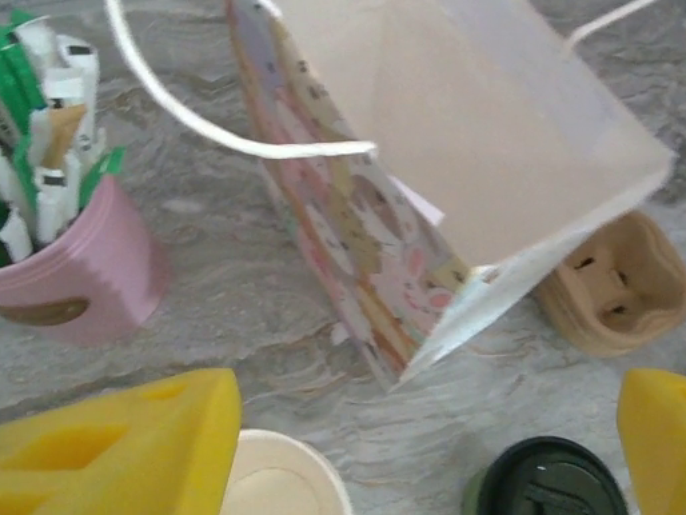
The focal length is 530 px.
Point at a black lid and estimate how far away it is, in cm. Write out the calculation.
Position in the image: (546, 479)
Edge pixels: (485, 478), (613, 478)
Size in pixels = 613 - 485 = 128 px
Actual size ≈ 7.5 cm
Depth = focal length * actual size / size in pixels = 530 * 7.5 / 128 = 31.1 cm
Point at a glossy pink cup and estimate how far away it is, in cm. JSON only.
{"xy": [92, 286], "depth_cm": 31.9}
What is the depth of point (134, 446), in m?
0.065
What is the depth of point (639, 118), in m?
0.604
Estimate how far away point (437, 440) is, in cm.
40.2
